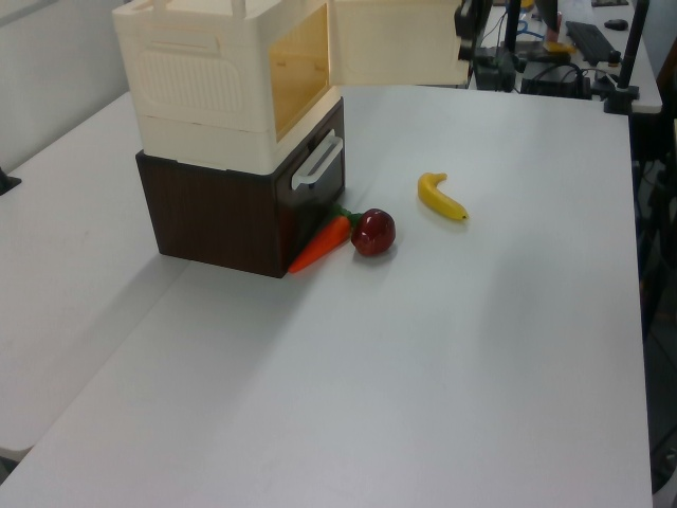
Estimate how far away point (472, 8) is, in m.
0.976
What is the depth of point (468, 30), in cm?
98.7
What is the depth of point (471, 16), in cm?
95.9
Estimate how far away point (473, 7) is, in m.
0.974
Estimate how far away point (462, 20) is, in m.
0.970
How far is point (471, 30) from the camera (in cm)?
98.5
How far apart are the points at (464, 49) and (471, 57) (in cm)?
1.9
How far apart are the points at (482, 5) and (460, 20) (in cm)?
4.6
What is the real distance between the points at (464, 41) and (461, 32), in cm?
2.6
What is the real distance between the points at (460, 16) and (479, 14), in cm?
4.7
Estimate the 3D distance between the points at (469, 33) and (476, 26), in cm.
2.5
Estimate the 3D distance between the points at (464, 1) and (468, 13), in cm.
2.3
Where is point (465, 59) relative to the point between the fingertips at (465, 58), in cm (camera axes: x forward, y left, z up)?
-0.7, 0.1, -0.4
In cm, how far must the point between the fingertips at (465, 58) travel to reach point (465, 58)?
1.4
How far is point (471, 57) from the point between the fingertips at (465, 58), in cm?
1.4
